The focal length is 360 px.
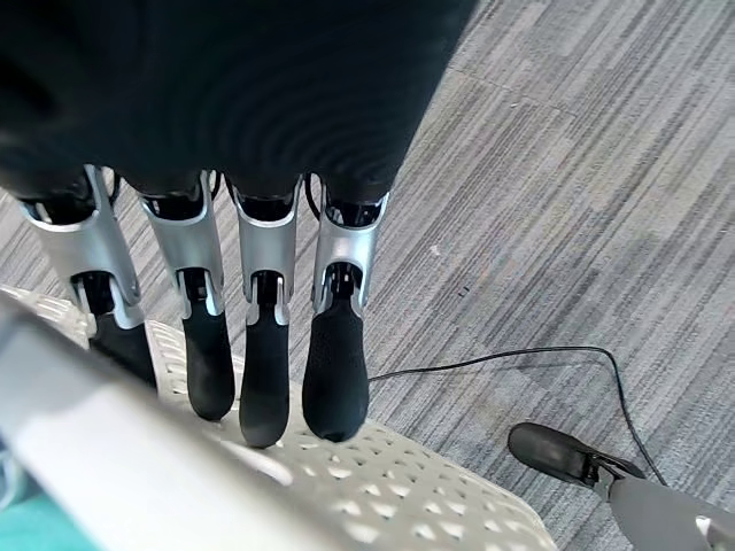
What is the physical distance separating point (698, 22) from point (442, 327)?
65.6 cm

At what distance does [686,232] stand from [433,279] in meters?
0.40

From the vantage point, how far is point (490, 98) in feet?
2.29

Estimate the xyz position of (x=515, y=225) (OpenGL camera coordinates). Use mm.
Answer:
(294, 120, -647)

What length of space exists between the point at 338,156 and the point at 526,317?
0.64 meters

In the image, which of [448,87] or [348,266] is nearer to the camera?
[348,266]

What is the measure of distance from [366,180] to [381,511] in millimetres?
101

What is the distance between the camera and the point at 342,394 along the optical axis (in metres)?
0.11

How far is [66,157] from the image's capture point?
6.3 cm

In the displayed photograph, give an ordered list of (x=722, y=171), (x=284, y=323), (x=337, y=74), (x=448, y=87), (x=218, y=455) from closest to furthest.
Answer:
(x=337, y=74), (x=218, y=455), (x=284, y=323), (x=722, y=171), (x=448, y=87)

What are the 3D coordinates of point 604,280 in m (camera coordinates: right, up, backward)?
(0.418, 0.020, -0.598)

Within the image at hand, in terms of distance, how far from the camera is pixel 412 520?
0.382ft

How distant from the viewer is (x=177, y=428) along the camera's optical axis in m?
0.09

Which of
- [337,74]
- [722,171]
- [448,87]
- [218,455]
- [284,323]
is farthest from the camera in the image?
[448,87]

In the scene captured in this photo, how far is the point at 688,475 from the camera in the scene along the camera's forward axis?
53.6 centimetres

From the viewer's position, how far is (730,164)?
1.799 ft

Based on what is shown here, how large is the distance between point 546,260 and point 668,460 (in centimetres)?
35.1

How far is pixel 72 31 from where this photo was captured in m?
0.04

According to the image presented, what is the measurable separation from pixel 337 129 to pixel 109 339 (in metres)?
0.10

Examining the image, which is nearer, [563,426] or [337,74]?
[337,74]

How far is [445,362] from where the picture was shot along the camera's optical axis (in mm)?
662

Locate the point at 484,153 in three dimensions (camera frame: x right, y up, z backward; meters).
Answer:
(0.254, 0.264, -0.688)

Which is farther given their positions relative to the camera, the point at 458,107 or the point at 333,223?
the point at 458,107
